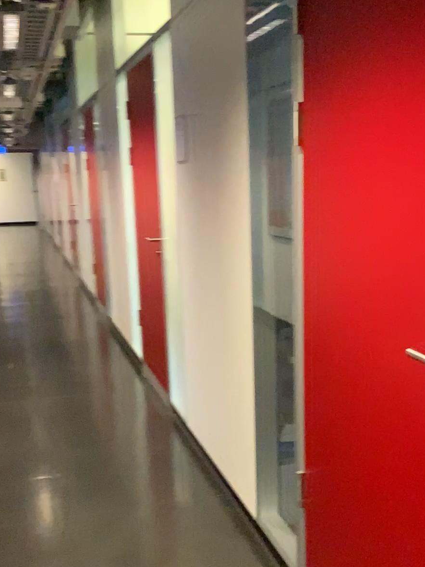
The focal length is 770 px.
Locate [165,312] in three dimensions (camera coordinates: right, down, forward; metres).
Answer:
(-0.27, 0.16, 4.37)

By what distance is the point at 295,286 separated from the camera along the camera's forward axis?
2.66m

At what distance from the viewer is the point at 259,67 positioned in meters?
2.76

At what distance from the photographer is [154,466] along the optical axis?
12.4 feet

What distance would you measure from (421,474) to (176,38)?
2.42m

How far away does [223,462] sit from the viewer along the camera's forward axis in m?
3.39

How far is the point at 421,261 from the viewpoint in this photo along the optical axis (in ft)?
5.33

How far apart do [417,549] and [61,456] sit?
2617 millimetres

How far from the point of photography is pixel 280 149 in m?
2.69

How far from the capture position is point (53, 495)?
11.3 ft

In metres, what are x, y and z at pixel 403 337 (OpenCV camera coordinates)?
(0.43, 0.12, 1.73)

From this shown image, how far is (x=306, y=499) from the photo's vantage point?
2.40 metres

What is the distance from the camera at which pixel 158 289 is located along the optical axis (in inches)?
180

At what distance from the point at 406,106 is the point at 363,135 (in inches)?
8.3

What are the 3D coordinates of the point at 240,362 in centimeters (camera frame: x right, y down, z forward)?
(11, 31, 301)
